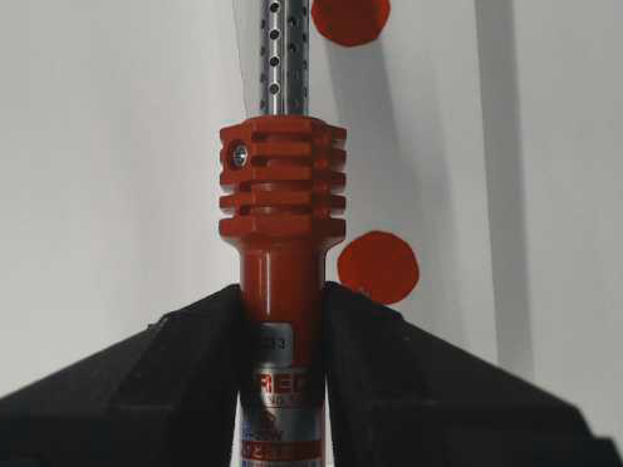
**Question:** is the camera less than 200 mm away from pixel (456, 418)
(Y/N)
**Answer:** Y

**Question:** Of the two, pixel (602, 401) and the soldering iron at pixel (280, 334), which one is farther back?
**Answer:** That's pixel (602, 401).

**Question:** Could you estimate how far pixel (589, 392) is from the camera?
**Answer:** Approximately 223 mm.

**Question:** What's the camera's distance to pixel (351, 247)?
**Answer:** It's about 191 mm away.

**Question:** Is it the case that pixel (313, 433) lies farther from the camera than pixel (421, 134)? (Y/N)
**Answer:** N

